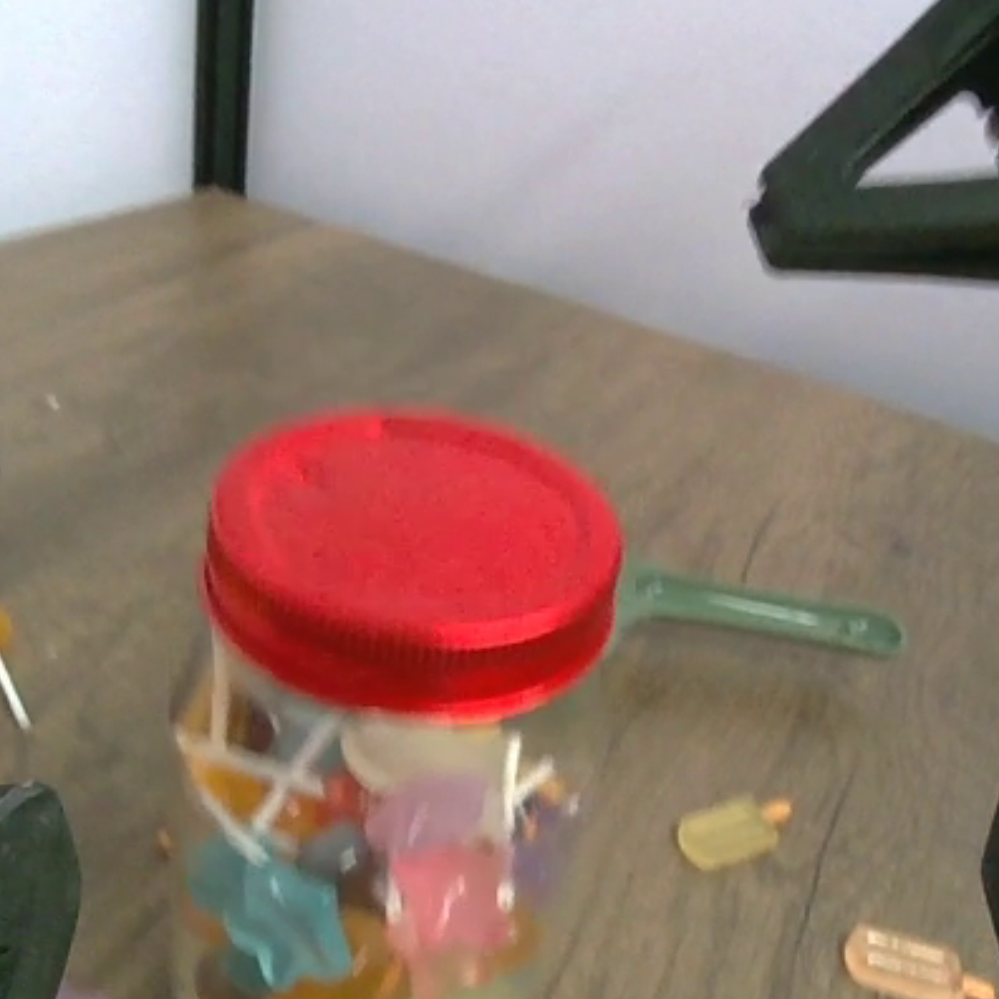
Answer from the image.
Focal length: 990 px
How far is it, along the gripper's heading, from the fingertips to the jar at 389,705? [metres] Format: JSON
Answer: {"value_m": 0.033}
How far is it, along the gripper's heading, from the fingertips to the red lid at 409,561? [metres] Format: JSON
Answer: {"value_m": 0.049}
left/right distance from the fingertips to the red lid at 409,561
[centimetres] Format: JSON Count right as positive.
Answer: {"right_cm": -1.7}
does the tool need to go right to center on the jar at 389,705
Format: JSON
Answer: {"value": false}
